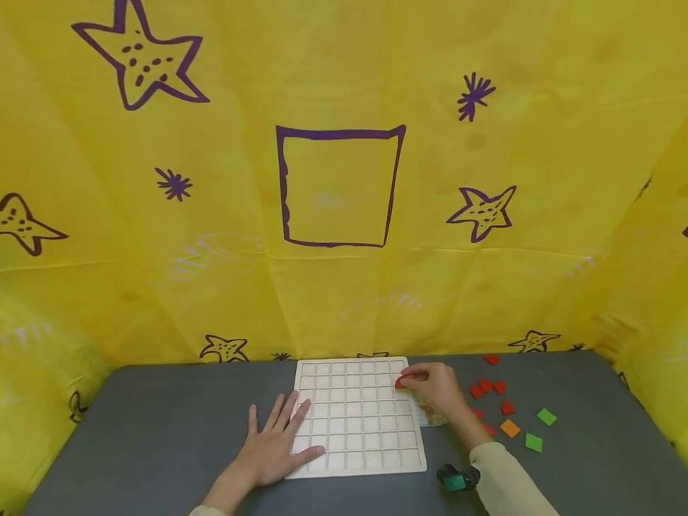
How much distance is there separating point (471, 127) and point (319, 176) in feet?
0.638

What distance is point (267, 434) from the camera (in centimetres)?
55.5

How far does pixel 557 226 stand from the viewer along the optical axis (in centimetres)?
48.3

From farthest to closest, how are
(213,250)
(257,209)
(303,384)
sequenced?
(303,384) > (213,250) > (257,209)

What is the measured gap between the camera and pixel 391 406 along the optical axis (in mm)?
606

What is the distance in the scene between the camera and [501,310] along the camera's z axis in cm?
61.5

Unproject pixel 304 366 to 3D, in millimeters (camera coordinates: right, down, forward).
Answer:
(-79, 243, 679)

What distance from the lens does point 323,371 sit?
2.198 feet

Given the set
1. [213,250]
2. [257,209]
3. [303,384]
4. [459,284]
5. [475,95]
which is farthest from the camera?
[303,384]

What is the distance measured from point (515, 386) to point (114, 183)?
2.432 ft

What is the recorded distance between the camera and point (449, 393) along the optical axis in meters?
0.513

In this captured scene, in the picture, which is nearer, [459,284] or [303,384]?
[459,284]

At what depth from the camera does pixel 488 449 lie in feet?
1.404

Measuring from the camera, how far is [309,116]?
36.3 cm

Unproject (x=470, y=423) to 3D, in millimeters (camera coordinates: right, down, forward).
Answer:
(181, 264, 466)

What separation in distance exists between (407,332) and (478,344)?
16.4 centimetres

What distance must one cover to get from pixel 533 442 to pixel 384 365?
291 mm

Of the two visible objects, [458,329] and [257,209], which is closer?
[257,209]

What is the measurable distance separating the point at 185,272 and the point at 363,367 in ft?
1.266

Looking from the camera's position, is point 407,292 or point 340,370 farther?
point 340,370

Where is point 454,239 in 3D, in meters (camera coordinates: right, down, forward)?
(0.170, -0.032, 0.500)

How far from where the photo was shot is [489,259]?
533mm

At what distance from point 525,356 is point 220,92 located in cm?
75.4
